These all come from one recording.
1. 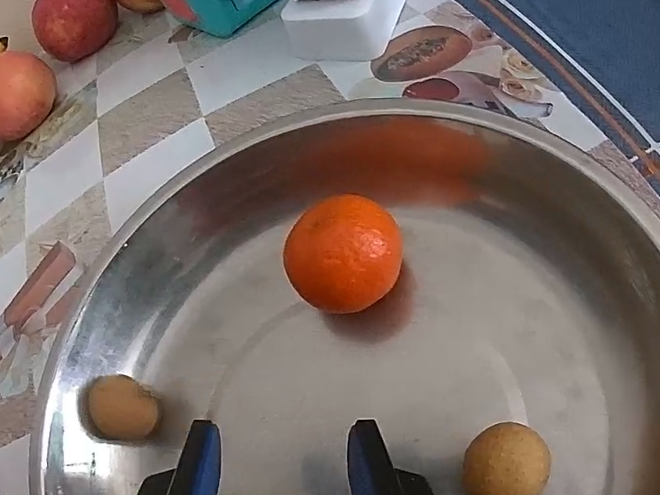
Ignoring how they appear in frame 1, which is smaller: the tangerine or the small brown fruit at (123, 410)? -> the small brown fruit
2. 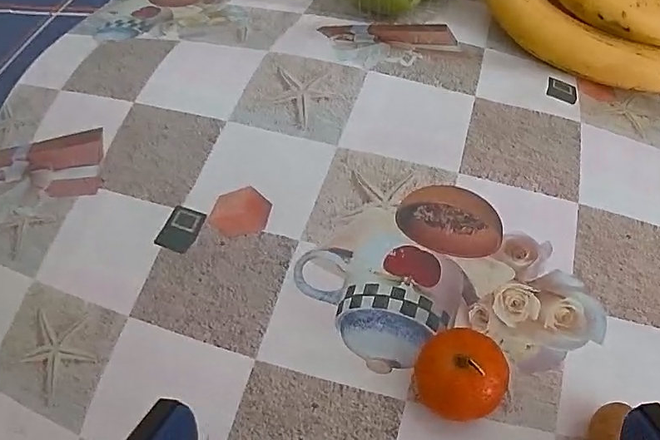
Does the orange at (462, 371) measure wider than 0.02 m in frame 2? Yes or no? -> yes
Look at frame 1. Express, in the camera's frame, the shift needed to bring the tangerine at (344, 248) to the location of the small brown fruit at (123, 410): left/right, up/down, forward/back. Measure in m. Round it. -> left 0.08 m, down 0.06 m, forward 0.03 m
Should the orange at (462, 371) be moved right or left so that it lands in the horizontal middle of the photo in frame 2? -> left
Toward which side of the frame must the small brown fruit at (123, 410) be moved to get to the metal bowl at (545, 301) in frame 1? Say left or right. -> right
